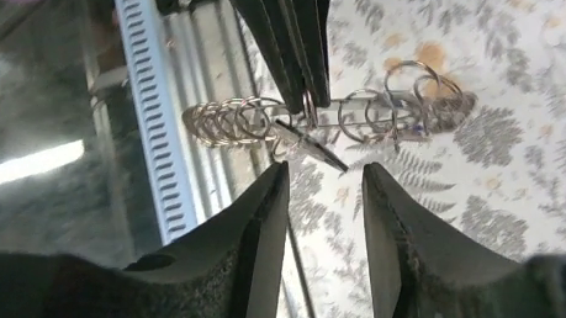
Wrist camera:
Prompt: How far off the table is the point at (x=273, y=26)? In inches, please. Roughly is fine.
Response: 14in

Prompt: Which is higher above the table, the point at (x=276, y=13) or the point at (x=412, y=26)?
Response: The point at (x=276, y=13)

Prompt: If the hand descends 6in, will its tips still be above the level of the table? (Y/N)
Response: Y

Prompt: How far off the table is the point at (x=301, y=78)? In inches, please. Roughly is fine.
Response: 13in

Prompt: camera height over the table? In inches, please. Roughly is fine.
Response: 19in

